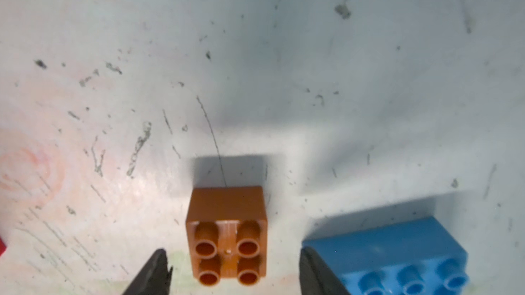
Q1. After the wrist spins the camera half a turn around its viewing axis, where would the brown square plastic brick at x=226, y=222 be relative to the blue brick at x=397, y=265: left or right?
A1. right

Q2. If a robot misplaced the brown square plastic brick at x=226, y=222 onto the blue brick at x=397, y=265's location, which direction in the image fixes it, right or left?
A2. left

